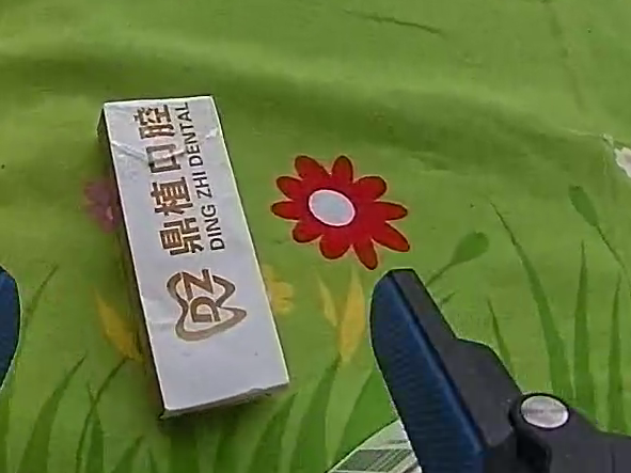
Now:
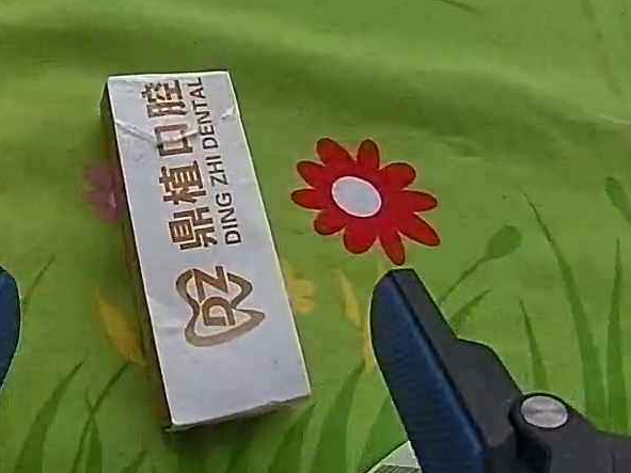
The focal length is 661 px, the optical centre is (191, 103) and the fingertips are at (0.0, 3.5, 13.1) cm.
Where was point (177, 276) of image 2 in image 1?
[168, 278]
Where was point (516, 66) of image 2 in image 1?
[485, 86]
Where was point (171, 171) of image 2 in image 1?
[161, 186]
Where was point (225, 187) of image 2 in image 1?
[210, 200]
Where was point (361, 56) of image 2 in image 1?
[339, 79]
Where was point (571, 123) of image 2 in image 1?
[540, 137]
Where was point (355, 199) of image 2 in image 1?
[329, 210]
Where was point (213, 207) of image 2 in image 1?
[199, 218]
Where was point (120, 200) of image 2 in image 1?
[116, 212]
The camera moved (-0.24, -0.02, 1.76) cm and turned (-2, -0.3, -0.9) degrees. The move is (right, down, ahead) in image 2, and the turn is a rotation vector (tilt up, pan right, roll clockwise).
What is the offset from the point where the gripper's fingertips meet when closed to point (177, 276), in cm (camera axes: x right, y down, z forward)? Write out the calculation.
Match in image 1: (168, 278)
Lens distortion: too large to triangulate
Estimated depth ≈ 13.1 cm
Right of the camera = (x - centre x) * depth / focal length = (177 - 191) * 13.1 / 661 = -0.3 cm
Down from the camera = (y - centre y) * depth / focal length = (276 - 103) * 13.1 / 661 = 3.4 cm
From the fingertips = (right, down, depth) - fingertips = (-0.3, 3.4, 13.1) - (0.0, 3.5, 13.1) = (-0.3, -0.1, 0.0) cm
Between the fingers? yes
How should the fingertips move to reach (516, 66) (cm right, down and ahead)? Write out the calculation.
Match in image 1: (485, 86)
Lens distortion: too large to triangulate
Estimated depth ≈ 19.4 cm
Right of the camera ≈ 10.5 cm
Down from the camera ≈ -1.2 cm
From the fingertips = (right, down, depth) - fingertips = (10.5, -1.2, 19.4) - (0.0, 3.5, 13.1) = (10.5, -4.7, 6.3) cm
Between the fingers? no
